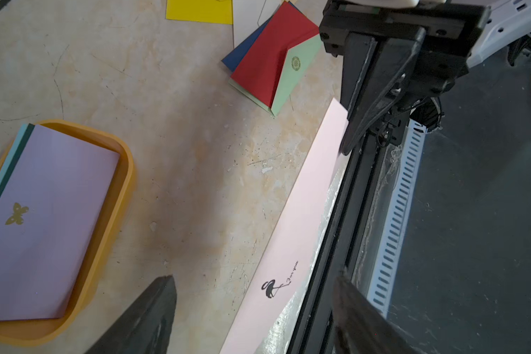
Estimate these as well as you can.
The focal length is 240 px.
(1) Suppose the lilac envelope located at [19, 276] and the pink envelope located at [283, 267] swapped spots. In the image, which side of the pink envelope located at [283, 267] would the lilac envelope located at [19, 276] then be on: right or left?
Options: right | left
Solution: right
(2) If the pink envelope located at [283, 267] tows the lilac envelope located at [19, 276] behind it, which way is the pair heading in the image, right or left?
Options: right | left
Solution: right
